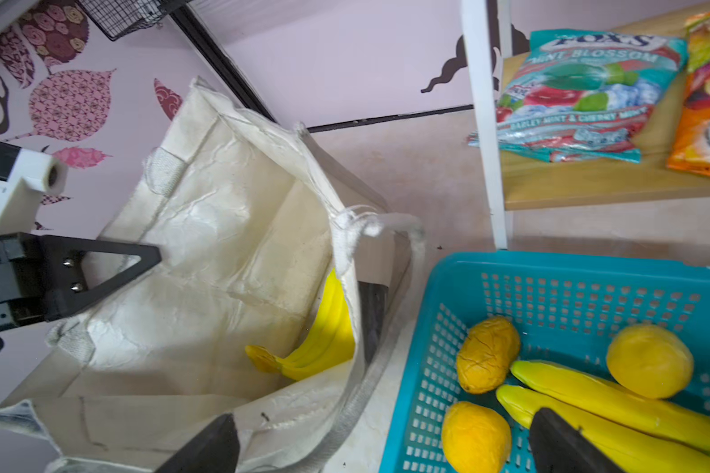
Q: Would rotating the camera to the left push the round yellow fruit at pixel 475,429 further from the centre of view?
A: yes
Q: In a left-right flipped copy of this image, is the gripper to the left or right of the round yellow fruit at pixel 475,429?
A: right
